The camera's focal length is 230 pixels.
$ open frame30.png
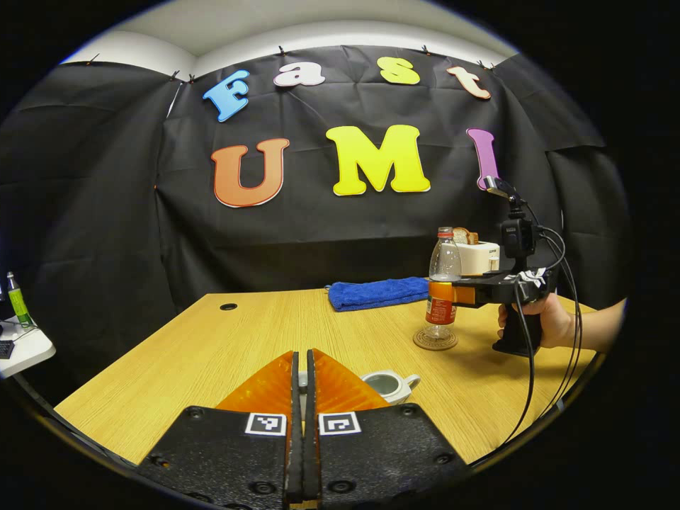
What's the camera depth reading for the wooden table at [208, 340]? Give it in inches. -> Estimated at 14.8 inches.
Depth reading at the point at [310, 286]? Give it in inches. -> Approximately 30.4 inches.
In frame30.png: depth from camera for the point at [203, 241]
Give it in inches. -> Roughly 28.5 inches from the viewpoint.
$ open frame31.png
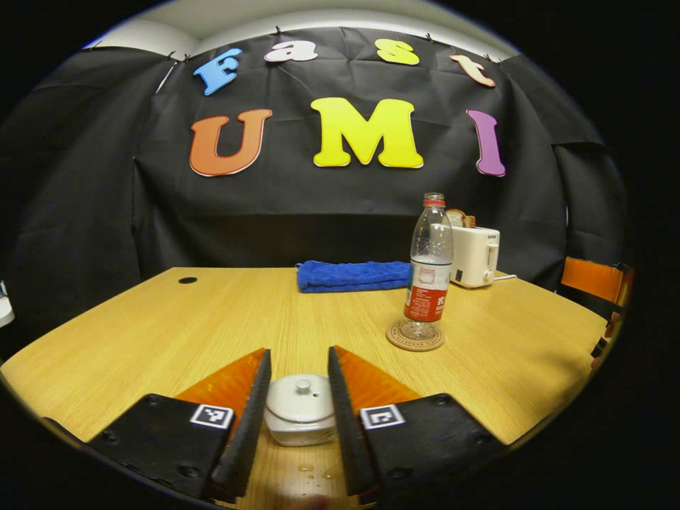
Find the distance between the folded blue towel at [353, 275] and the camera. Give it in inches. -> Around 20.8 inches.
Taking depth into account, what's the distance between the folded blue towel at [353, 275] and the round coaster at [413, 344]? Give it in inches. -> Just about 10.9 inches.
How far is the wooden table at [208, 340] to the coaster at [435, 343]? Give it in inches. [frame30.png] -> The distance is about 17.4 inches.
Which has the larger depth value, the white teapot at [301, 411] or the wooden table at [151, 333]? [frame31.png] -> The more distant is the wooden table.
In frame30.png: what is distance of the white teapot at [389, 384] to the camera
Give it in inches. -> Roughly 8.1 inches.
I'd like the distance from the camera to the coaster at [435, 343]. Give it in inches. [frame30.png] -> 14.1 inches from the camera.
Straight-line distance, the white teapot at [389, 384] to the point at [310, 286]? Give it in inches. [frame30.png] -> The distance is about 23.2 inches.
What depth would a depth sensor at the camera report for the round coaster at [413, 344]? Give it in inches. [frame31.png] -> Estimated at 10.7 inches.
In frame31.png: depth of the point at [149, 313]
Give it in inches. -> Estimated at 11.4 inches.
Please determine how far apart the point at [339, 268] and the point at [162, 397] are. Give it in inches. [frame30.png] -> I get 25.8 inches.
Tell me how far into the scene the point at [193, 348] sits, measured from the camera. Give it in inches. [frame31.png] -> 8.9 inches.
